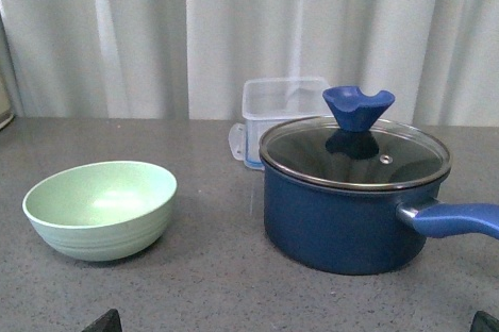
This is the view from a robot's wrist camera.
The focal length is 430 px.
The breadth of the green bowl at (97, 211) is about thirteen centimetres.
The distance from the camera to the green bowl at (97, 211) is forty-four centimetres.
